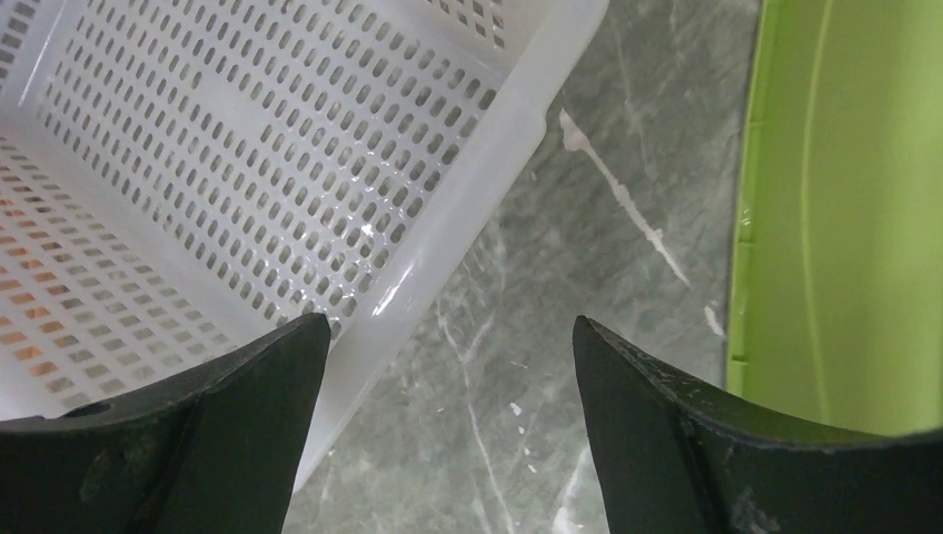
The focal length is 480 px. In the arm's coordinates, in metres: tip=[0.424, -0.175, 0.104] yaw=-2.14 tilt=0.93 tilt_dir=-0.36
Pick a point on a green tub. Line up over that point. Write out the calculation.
Green tub: pixel (836, 288)
Going straight down, the gripper lands at: (508, 307)
Error right in the picture ≈ 0.118 m
Error up in the picture ≈ 0.012 m
Picture right, in the arm's axes = (cos(yaw), sin(yaw)) = (cos(-2.14), sin(-2.14)) = (-0.539, -0.842)
Picture up, in the arm's axes = (-sin(yaw), cos(yaw)) = (0.842, -0.539)
Move = error right × picture right + error up × picture up = 0.118 × (-0.539, -0.842) + 0.012 × (0.842, -0.539) = (-0.053, -0.106) m
Target = tip + move = (0.424, -0.175) + (-0.053, -0.106) = (0.371, -0.281) m
Distance to move = √((-0.053)² + (-0.106)²) = 0.119 m
Lined up before the move (within 0.02 m)? 0.119 ≥ 0.02, so no
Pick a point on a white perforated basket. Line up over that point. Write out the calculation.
White perforated basket: pixel (266, 150)
Going straight down, the gripper lands at: (508, 307)
Error right in the picture ≈ -0.137 m
Error up in the picture ≈ 0.083 m
Picture right, in the arm's axes = (cos(yaw), sin(yaw)) = (cos(-2.14), sin(-2.14)) = (-0.539, -0.842)
Picture up, in the arm's axes = (-sin(yaw), cos(yaw)) = (0.842, -0.539)
Move = error right × picture right + error up × picture up = -0.137 × (-0.539, -0.842) + 0.083 × (0.842, -0.539) = (0.144, 0.071) m
Target = tip + move = (0.424, -0.175) + (0.144, 0.071) = (0.568, -0.104) m
Distance to move = √(0.144² + 0.071²) = 0.161 m
Lined up before the move (within 0.02 m)? 0.161 ≥ 0.02, so no
